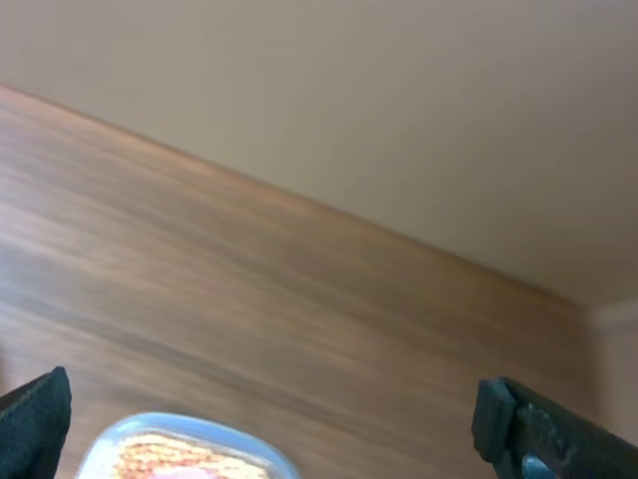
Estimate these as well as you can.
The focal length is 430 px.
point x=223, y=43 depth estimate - 37.3 cm
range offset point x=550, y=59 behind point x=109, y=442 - 4.6 cm
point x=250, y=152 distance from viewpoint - 49.4 cm
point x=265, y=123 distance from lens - 45.0 cm
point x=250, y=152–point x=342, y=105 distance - 13.3 cm
